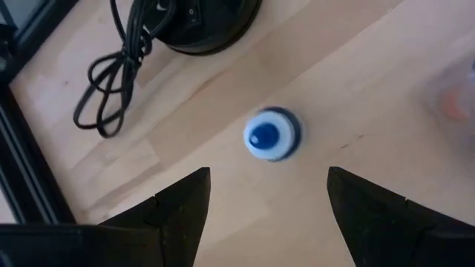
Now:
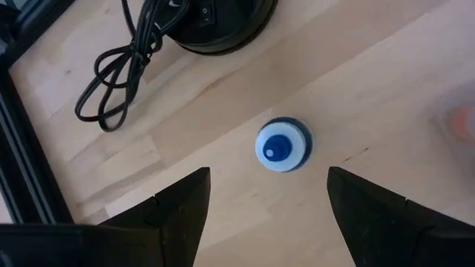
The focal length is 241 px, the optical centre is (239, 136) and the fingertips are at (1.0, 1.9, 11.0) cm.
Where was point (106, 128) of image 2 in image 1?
[105, 135]
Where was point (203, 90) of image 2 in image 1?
[196, 91]
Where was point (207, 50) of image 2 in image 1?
[197, 51]
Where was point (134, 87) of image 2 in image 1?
[129, 92]
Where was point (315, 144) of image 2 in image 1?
[306, 133]
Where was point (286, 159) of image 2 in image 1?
[273, 146]
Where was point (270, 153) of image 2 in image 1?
[255, 140]
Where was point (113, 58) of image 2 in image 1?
[106, 64]
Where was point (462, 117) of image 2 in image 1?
[452, 98]
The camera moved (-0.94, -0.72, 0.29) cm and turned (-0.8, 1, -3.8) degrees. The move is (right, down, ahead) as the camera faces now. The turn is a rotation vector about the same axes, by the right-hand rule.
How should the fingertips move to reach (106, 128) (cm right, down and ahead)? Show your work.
Same point in image 1: (105, 135)
Lens distortion: small
Corrected for the turn = (105, 135) rotated by (0.8, -1, 3.8) degrees = (100, 122)
Disparity in x = 100 - 106 = -6 px, too small to triangulate
Depth by eye ≈ 28.1 cm
Right of the camera ≈ -15.7 cm
Down from the camera ≈ -0.9 cm
From the fingertips = (right, down, depth) - fingertips = (-15.7, -0.9, 28.1) - (1.0, 1.9, 11.0) = (-16.7, -2.8, 17.1) cm
Is that point where the fingertips would close? no
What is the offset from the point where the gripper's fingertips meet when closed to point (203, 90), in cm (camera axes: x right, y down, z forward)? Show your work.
Same point in image 1: (196, 91)
Lens distortion: small
Corrected for the turn = (196, 91) rotated by (0.8, -1, 3.8) degrees = (195, 84)
Disparity in x = 195 - 203 = -8 px, too small to triangulate
Depth by eye ≈ 24.5 cm
Right of the camera = (x - centre x) × depth / focal length = (203 - 239) × 24.5 / 241 = -3.7 cm
Down from the camera = (y - centre y) × depth / focal length = (90 - 136) × 24.5 / 241 = -4.7 cm
From the fingertips = (right, down, depth) - fingertips = (-3.7, -4.7, 24.5) - (1.0, 1.9, 11.0) = (-4.7, -6.6, 13.5) cm
Is that point where the fingertips would close? no
